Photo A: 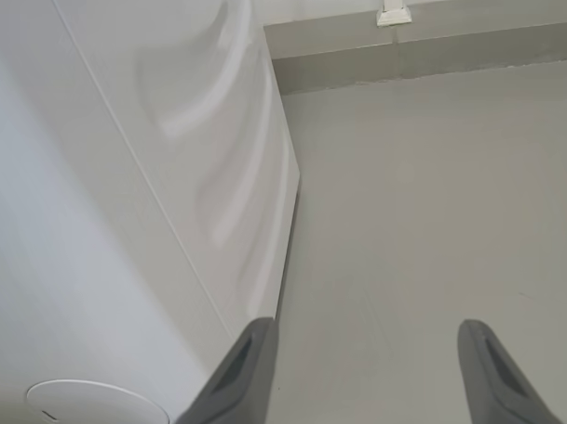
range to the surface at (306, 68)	100.3 cm
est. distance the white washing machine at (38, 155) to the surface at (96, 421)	27.8 cm
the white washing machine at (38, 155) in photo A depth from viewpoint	22.8 cm
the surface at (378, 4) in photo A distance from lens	107.6 cm
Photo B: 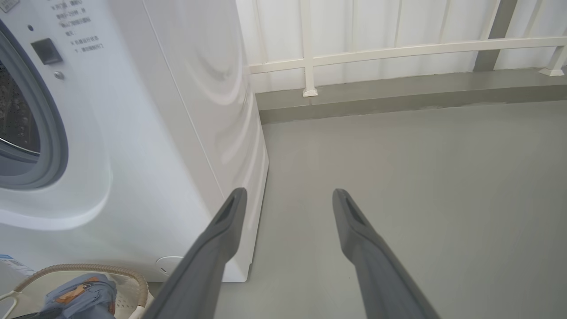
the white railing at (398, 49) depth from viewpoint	93.5 cm
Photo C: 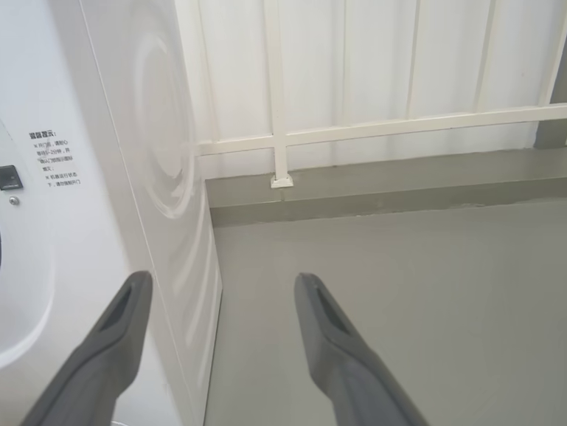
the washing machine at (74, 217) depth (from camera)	29.0 cm
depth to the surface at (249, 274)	92.6 cm
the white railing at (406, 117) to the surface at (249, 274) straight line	69.4 cm
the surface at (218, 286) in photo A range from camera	38.1 cm
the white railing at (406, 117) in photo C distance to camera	121.5 cm
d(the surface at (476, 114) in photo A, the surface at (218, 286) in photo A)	63.4 cm
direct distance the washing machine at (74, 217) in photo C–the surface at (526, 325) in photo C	79.7 cm
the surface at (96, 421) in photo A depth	40.3 cm
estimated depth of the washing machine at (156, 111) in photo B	21.6 cm
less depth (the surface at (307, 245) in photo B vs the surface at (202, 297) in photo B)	the surface at (202, 297) in photo B
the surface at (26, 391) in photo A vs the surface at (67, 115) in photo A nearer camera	the surface at (67, 115) in photo A
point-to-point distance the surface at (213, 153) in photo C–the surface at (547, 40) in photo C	99.4 cm
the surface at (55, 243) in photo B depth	38.8 cm
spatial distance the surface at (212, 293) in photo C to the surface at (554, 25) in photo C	118.1 cm
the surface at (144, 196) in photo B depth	29.1 cm
